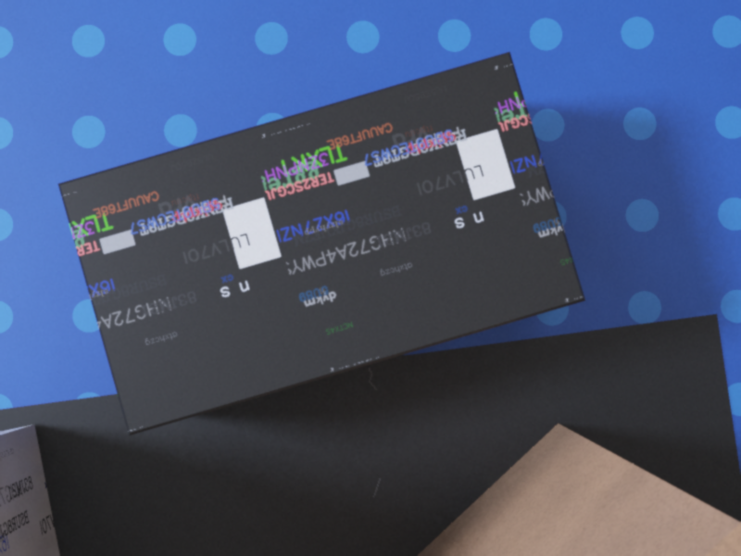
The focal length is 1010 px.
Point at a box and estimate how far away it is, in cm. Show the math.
Location: (320, 243)
Endpoints: (93, 309), (547, 176)
Apparent size = sqrt((547 - 93)^2 + (309 - 176)^2) = 473 px
Real size ≈ 13.1 cm
Distance = focal length * real size / apparent size = 1010 * 13.1 / 473 = 28.0 cm
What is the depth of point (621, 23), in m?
0.35
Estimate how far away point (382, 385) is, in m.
0.34
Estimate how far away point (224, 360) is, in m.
0.28
